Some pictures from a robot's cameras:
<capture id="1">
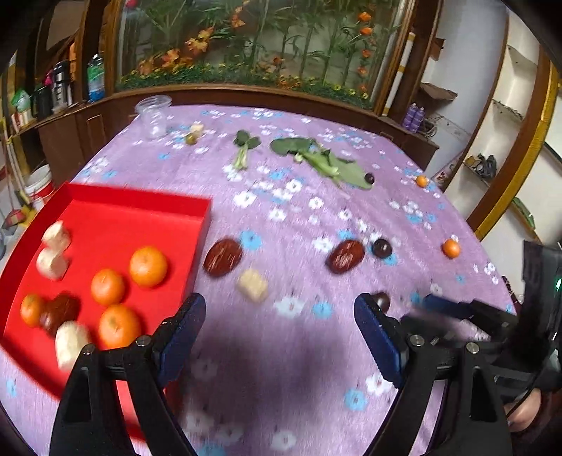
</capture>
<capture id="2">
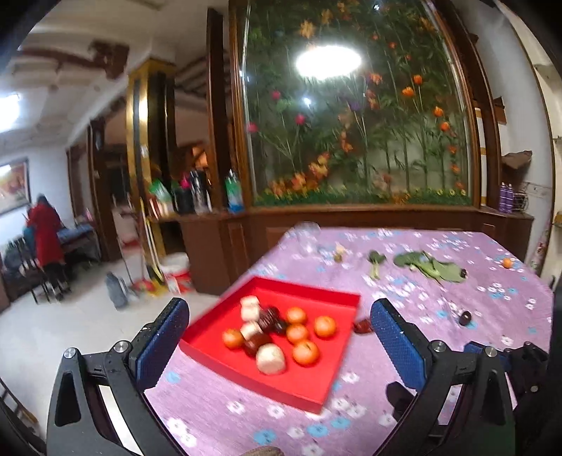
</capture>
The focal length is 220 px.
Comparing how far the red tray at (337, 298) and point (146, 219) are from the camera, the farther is point (146, 219).
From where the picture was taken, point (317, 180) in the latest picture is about 1494 mm away.
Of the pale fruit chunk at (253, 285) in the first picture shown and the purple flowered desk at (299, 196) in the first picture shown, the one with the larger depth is the purple flowered desk.
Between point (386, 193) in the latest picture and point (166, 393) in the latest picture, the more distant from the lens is point (386, 193) in the latest picture.
